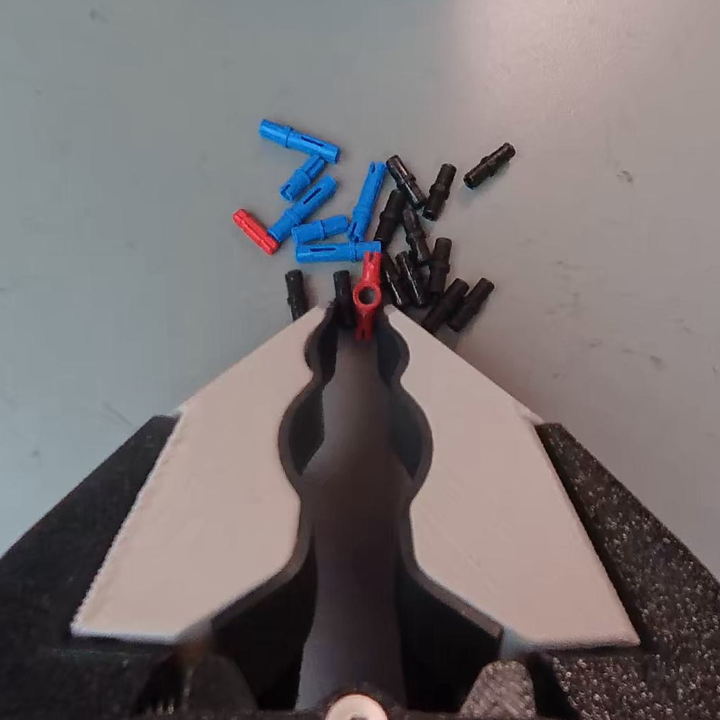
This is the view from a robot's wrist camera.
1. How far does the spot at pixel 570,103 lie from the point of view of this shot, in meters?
0.170
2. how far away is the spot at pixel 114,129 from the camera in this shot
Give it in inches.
6.6
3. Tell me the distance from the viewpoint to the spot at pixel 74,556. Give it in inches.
2.8
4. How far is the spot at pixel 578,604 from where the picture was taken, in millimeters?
66
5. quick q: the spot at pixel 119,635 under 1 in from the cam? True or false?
false
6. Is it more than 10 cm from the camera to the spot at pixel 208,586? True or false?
false
